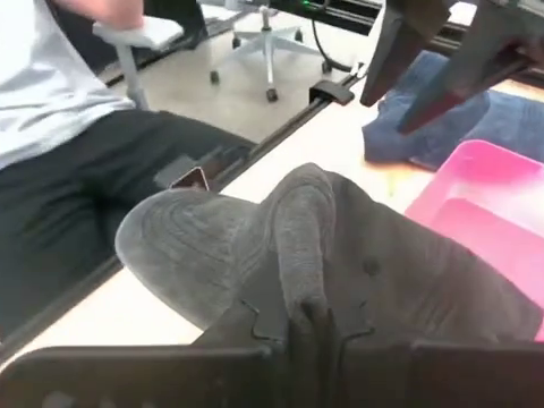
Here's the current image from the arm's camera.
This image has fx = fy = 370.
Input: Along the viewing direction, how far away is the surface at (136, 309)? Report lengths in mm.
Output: Around 344 mm.
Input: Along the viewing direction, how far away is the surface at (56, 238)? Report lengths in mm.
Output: Around 664 mm.
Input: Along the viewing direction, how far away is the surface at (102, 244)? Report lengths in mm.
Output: Around 704 mm.
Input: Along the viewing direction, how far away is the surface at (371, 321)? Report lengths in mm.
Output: Around 66 mm.
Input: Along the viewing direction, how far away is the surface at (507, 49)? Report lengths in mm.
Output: Around 182 mm.
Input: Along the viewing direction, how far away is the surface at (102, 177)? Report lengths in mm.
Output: Around 780 mm.
